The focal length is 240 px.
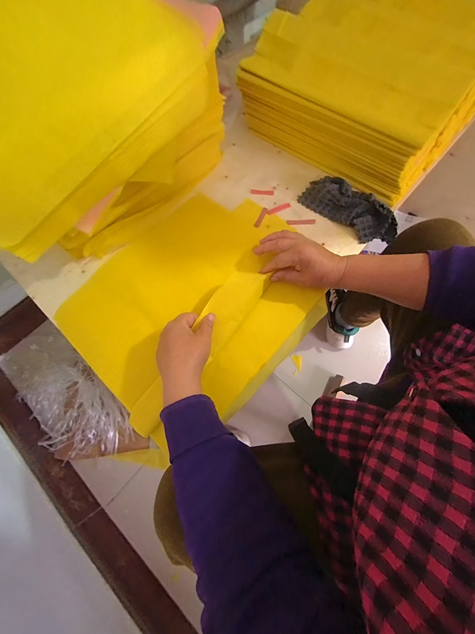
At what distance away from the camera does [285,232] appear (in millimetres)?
380

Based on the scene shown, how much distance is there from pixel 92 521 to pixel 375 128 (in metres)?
1.042

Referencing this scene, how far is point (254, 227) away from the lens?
0.445 meters

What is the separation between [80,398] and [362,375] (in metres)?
0.880

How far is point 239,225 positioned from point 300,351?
1.635 ft

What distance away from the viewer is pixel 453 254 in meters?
0.304

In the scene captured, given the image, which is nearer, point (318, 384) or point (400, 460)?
point (400, 460)

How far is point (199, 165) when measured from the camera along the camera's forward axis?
477 mm

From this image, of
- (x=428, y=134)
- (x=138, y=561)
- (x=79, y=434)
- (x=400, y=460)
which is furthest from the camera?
(x=79, y=434)

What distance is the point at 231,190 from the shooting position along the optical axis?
0.493 m

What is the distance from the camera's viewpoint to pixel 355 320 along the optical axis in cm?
65.1

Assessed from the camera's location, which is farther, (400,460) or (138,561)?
(138,561)

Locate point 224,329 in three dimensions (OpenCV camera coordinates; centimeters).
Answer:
(-2.1, 1.9, 37.1)

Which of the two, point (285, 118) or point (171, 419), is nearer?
point (171, 419)

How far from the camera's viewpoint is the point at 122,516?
0.659 m

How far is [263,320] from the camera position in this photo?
388 mm

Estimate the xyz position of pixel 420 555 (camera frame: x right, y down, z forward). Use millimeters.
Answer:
(116, 151, 150)

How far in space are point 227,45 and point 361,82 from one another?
632mm

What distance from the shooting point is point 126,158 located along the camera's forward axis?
31.7 centimetres

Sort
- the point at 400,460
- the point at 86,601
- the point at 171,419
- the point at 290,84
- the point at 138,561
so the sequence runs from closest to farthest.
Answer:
the point at 400,460 → the point at 171,419 → the point at 290,84 → the point at 86,601 → the point at 138,561

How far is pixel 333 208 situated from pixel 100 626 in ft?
3.033

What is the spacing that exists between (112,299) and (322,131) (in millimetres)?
486

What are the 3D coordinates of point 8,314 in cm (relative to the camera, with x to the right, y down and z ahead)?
(-74.1, -0.7, 76.4)
